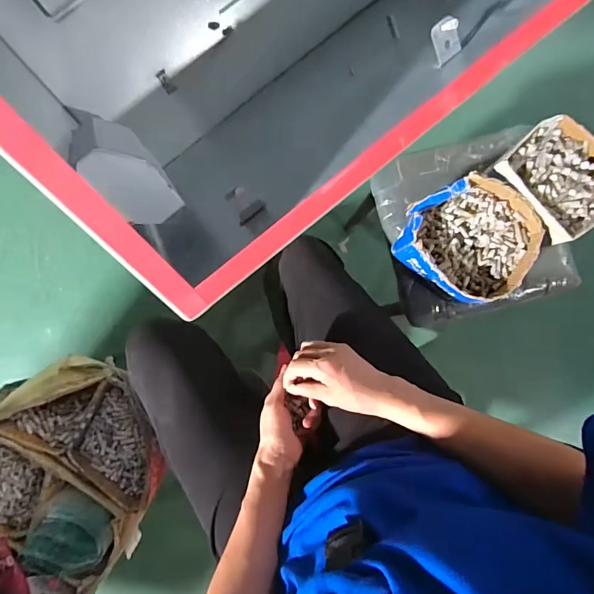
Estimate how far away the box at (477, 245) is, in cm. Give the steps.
Endpoints: (408, 210), (521, 284)
Real span: about 19.1 cm
Apparent span = sqrt((521 - 408)^2 + (284 - 210)^2) = 135 px
Focal length: about 410 px
Distance = focal length * real span / apparent span = 410 * 19.1 / 135 = 58.0 cm
